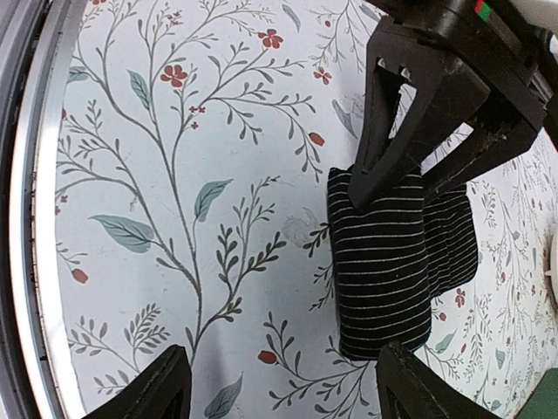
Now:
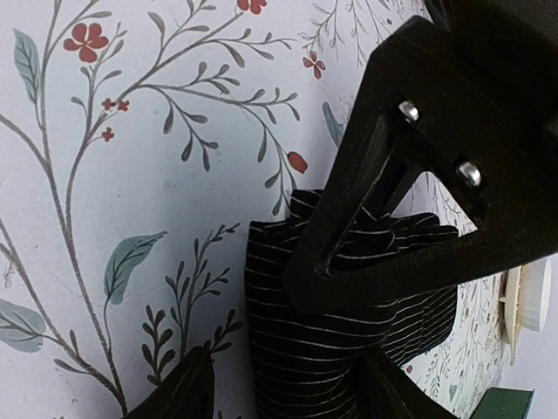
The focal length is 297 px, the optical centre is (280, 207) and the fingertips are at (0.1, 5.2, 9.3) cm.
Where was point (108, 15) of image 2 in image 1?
[184, 59]
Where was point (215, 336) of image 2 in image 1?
[266, 249]
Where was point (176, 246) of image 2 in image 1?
[239, 188]
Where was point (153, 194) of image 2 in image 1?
[223, 157]
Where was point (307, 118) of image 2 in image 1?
[321, 111]
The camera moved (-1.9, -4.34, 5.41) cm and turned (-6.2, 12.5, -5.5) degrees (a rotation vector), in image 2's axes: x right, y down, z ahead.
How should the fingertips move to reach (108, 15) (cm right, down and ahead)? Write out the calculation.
In image 1: (184, 59)
Lens distortion: too large to triangulate
Depth by eye ≈ 7.9 cm
Right of the camera ≈ -6.2 cm
Down from the camera ≈ -6.9 cm
Offset = (right, down, depth) - fingertips = (-6.2, -6.9, 7.9) - (0.1, 5.2, 9.3) = (-6.3, -12.1, -1.4) cm
Between the fingers? no
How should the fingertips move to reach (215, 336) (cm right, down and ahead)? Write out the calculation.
In image 1: (266, 249)
Lens distortion: too large to triangulate
Depth by eye ≈ 9.9 cm
Right of the camera ≈ -2.3 cm
Down from the camera ≈ 4.7 cm
Offset = (right, down, depth) - fingertips = (-2.3, 4.7, 9.9) - (0.1, 5.2, 9.3) = (-2.4, -0.5, 0.6) cm
Between the fingers? maybe
